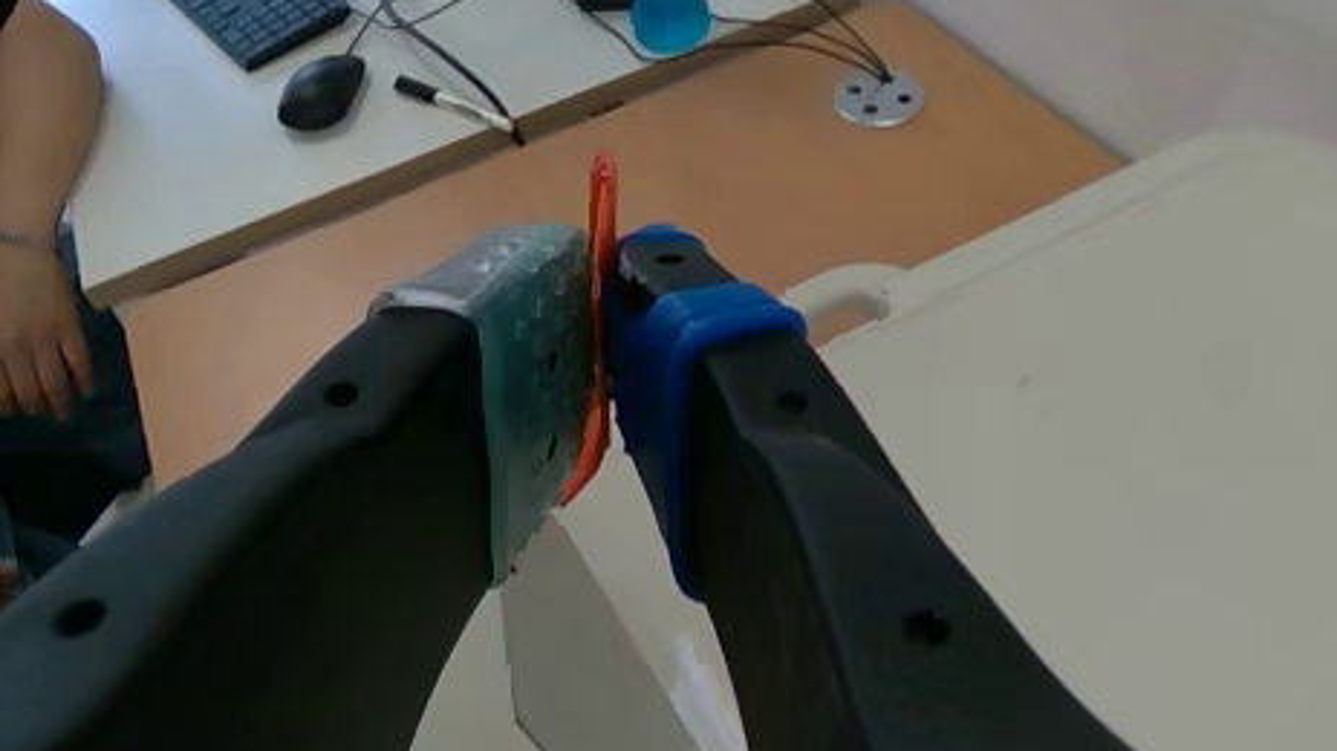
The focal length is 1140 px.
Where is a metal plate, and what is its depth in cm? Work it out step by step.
Location: (870, 102)
Opposite edges: (835, 106), (921, 95)
Apparent size = sqrt((921 - 835)^2 + (106 - 95)^2) = 87 px
Physical size ≈ 7.2 cm
Distance from the camera = focal length * physical size / apparent size = 1140 * 7.2 / 87 = 94.3 cm
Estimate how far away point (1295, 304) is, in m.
0.455
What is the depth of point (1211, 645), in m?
0.360
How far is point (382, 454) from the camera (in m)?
0.086
